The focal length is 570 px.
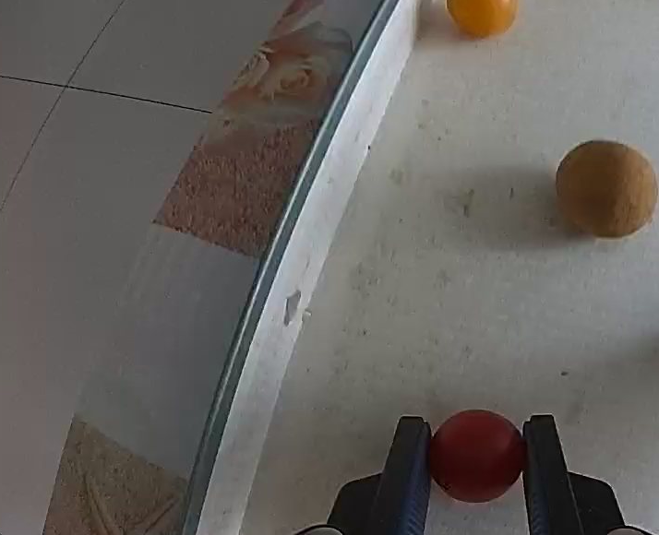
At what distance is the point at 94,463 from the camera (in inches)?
5.81

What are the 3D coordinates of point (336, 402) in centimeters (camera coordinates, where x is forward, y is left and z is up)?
(13.6, -0.1, -3.3)

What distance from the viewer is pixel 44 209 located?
899mm

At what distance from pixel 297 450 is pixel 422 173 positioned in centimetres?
8.0

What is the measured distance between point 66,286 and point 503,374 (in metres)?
0.85

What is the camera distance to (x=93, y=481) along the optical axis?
14.6cm

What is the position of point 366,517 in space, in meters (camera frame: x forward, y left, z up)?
(0.088, -0.005, -0.041)

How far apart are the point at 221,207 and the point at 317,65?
0.181ft

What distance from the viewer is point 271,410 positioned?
13.7 cm

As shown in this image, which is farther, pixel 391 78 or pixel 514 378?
pixel 391 78

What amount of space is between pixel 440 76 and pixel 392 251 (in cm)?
5.8

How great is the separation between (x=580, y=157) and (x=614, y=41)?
66mm

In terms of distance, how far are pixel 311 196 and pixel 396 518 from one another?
7.0cm

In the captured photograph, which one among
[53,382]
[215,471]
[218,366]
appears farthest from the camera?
[53,382]

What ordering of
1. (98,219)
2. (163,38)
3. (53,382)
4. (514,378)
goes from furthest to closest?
(163,38), (98,219), (53,382), (514,378)

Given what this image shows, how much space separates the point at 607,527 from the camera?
0.250ft

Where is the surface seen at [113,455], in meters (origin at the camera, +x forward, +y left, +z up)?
(0.147, 0.064, -0.051)

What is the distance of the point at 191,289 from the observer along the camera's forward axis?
0.520ft

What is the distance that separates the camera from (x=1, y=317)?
0.85m

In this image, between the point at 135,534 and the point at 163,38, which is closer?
the point at 135,534

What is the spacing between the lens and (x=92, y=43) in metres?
1.01

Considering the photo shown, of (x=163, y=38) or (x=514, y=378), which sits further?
(x=163, y=38)

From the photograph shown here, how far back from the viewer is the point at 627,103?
5.88 inches
